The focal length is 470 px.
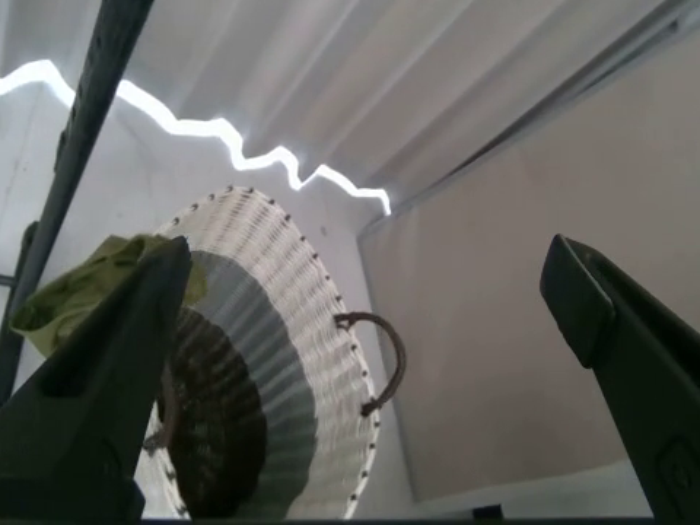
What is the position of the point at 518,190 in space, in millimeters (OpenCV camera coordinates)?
(408, -175, 1157)

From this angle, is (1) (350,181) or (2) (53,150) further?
(1) (350,181)

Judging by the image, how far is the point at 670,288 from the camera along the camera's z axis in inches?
34.93

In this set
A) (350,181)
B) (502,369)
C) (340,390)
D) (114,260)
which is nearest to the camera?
(114,260)

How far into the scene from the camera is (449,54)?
3.770 ft

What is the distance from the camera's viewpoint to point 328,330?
2.311 ft

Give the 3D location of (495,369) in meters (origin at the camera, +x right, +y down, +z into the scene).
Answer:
(0.333, 0.247, 1.094)

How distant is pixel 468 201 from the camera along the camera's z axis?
4.123 ft

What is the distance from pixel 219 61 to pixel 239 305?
2.031 ft

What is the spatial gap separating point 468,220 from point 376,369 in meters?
0.47

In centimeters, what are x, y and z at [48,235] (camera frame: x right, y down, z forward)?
(-38.2, -3.4, 57.8)

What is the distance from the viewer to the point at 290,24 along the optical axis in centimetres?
104.6

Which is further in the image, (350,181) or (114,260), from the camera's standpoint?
(350,181)

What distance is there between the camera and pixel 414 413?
3.994 feet

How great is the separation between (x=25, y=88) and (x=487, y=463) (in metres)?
1.31

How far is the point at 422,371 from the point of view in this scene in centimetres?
123.3

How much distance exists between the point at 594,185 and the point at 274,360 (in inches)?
30.27

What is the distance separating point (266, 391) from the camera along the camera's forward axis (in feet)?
2.74

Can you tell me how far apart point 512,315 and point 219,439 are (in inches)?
27.15

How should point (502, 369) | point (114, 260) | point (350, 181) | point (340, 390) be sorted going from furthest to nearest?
point (350, 181)
point (502, 369)
point (340, 390)
point (114, 260)

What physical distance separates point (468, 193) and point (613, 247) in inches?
15.51

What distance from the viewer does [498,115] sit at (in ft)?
4.55
